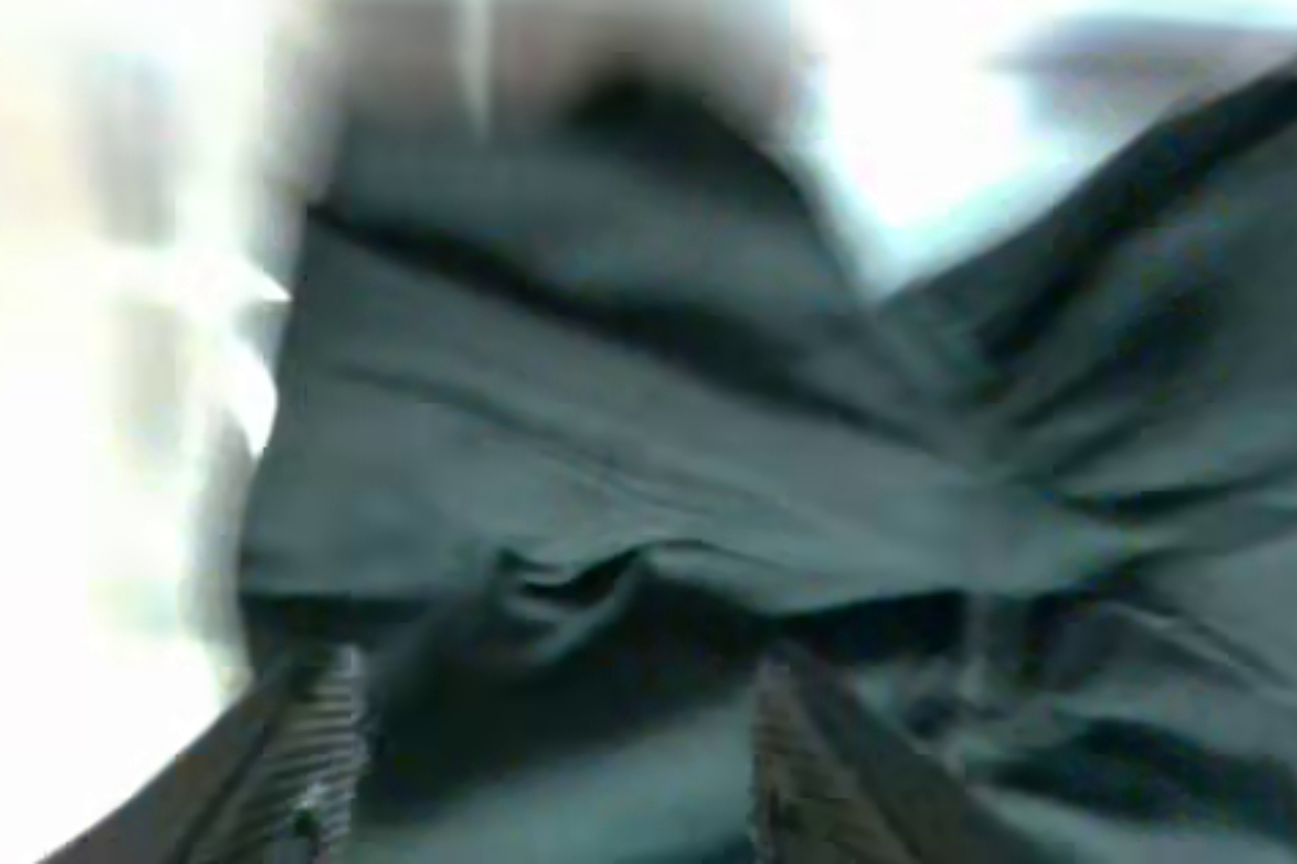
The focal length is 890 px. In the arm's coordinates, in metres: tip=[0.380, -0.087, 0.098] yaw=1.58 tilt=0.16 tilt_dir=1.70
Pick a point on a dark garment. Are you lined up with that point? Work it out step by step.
Dark garment: pixel (607, 426)
Where the gripper would land: (450, 315)
Error right in the picture ≈ 0.035 m
Error up in the picture ≈ -0.026 m
Picture right, in the arm's axes = (cos(yaw), sin(yaw)) = (cos(1.58), sin(1.58)) = (-0.009, 1.000)
Picture up, in the arm's axes = (-sin(yaw), cos(yaw)) = (-1.000, -0.009)
Move = error right × picture right + error up × picture up = 0.035 × (-0.009, 1.000) + (-0.026) × (-1.000, -0.009) = (0.026, 0.035) m
New position = tip + move = (0.380, -0.087) + (0.026, 0.035) = (0.406, -0.052) m
Length of the move = √(0.026² + 0.035²) = 0.044 m
Lined up (within 0.02 m)? 0.044 ≥ 0.02, so no
